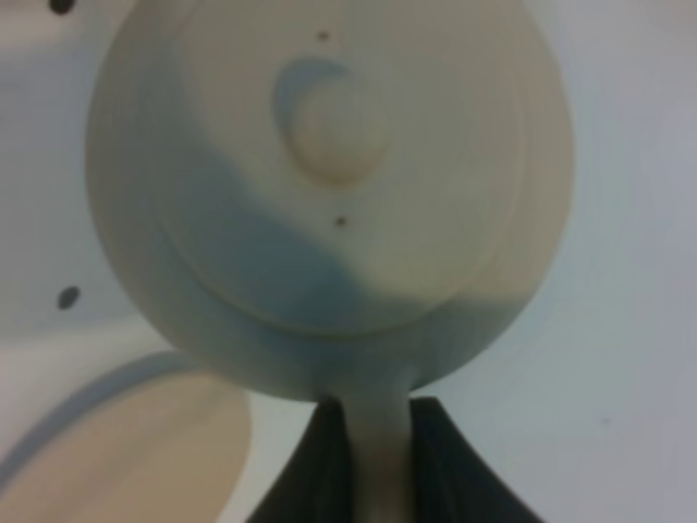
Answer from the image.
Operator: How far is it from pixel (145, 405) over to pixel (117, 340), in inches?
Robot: 1.1 in
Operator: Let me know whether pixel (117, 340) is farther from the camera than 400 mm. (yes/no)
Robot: No
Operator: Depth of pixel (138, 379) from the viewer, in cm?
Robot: 23.4 cm
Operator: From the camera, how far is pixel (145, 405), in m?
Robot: 0.233 m
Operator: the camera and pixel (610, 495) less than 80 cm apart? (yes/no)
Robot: Yes
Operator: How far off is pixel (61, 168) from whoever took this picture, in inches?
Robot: 6.9 in
